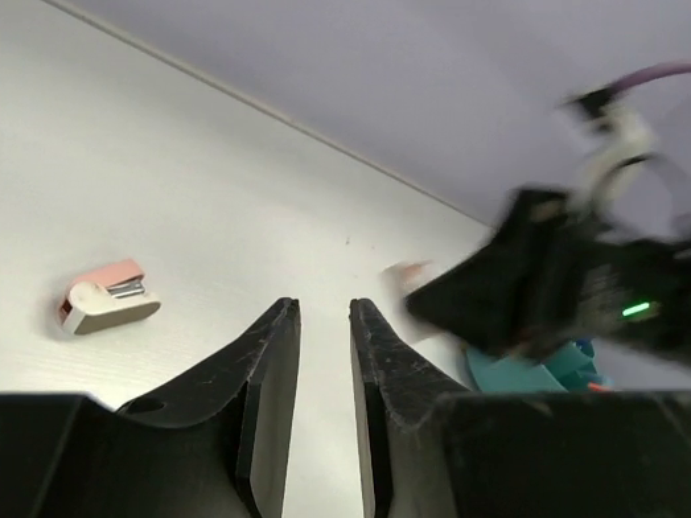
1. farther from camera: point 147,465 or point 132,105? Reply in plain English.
Out of point 147,465 and point 132,105, the one further from the camera is point 132,105.
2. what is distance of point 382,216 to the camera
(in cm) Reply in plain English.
From the viewpoint of this photo, point 382,216 is 71.6 cm away.
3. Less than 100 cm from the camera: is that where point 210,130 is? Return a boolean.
true
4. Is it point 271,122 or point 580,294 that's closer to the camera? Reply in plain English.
Between point 271,122 and point 580,294, the one closer to the camera is point 580,294.
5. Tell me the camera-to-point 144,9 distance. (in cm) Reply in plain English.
Point 144,9 has a depth from the camera of 58.2 cm.
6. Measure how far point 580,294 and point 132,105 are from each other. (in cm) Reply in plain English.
The segment joining point 580,294 and point 132,105 has a length of 44.9 cm.
